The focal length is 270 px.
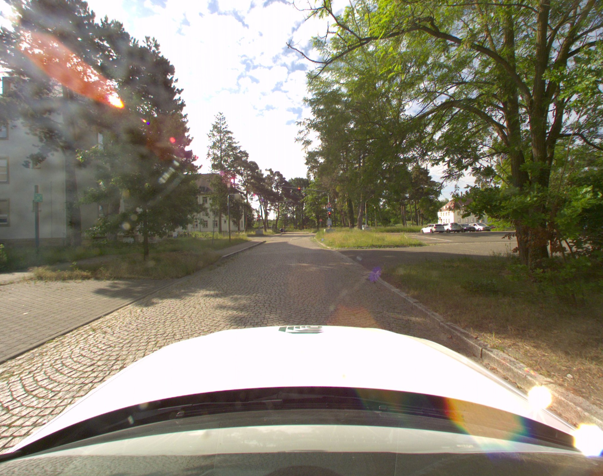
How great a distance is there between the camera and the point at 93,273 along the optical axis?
934 centimetres

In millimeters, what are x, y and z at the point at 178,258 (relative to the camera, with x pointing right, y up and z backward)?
(-5467, -875, -11815)

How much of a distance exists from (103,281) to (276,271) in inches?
216

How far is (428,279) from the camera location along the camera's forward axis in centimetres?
614

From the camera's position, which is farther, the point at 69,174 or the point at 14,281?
the point at 69,174

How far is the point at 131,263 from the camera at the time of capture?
10853 mm

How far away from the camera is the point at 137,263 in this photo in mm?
11557

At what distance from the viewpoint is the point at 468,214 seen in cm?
447

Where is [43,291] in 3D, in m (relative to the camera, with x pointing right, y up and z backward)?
(-7.03, -1.42, -7.25)

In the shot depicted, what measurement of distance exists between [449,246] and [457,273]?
1279 centimetres

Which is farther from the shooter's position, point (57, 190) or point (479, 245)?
point (57, 190)

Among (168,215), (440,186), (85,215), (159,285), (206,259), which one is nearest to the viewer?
(159,285)

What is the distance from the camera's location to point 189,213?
1384 cm

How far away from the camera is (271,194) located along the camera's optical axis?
2284 inches

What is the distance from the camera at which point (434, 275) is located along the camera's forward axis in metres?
6.60

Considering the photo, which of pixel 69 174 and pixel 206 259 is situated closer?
pixel 206 259

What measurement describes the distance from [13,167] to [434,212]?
30.7 meters

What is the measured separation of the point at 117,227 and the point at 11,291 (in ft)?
12.9

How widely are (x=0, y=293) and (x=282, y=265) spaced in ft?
26.3

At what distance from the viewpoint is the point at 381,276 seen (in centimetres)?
785

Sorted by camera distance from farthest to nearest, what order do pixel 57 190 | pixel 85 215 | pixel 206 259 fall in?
pixel 85 215
pixel 57 190
pixel 206 259

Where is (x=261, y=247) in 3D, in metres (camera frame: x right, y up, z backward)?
(-3.39, -0.72, -22.47)

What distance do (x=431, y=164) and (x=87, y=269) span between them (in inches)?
454
